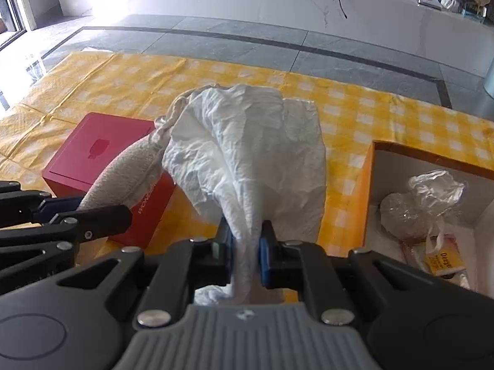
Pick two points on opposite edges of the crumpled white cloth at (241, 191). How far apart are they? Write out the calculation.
Real span ≈ 6.0 cm
Edges: (191, 203), (326, 173)
Span in the image = √((326 − 191)² + (203 − 173)²) = 138 px
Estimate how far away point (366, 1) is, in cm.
144.8
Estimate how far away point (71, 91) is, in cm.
63.1
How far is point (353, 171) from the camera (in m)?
0.46
